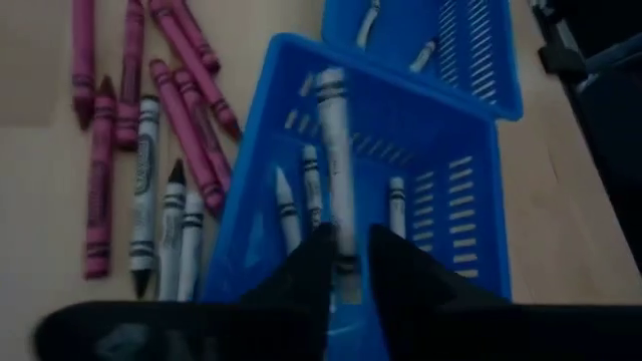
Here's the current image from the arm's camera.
Give me the range from the camera to the surface at 455,182. In cm, please. Return JSON.
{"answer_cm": 16.7}
Please identify which of the surface at 566,169 and the surface at 66,96 is nearest the camera. Return JSON.
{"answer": "surface at 66,96"}
From where the camera is, is the surface at 84,46 the more distant one compared to the surface at 566,45? Return JSON.
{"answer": false}
Depth reading at the surface at 453,229, in cm? Return JSON.
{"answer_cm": 15.9}
How far from the surface at 566,45 is the surface at 453,229, in cm? Return JSON.
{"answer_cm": 28.4}
For this image, determine the depth of the surface at 504,96. In cm, please. Return JSON.
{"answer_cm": 17.6}
What is the Euclidean distance between the surface at 455,182 and the surface at 504,96, in cm? Return JSON.
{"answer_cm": 5.6}
